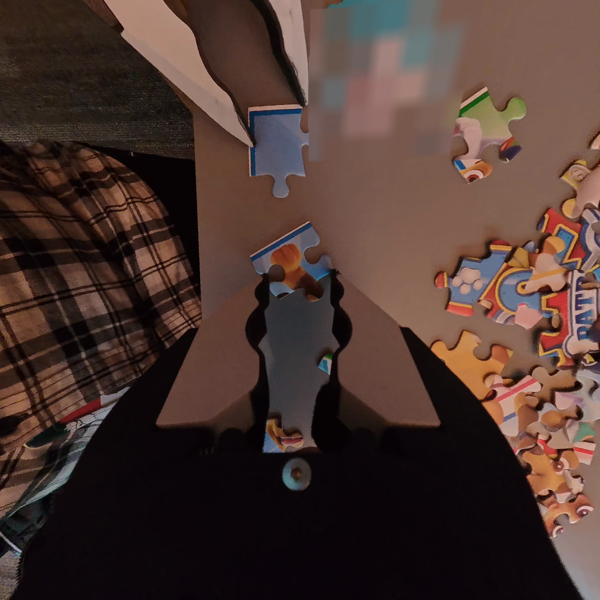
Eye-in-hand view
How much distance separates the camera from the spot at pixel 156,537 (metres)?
Around 0.041 m.
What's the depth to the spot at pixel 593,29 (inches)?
It's about 5.1 in away.
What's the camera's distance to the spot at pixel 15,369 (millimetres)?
The depth is 171 mm.
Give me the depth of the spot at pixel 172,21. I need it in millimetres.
Estimated at 99 mm.
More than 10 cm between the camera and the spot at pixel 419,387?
no
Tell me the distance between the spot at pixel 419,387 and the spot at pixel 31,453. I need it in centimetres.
About 26.6 cm apart.
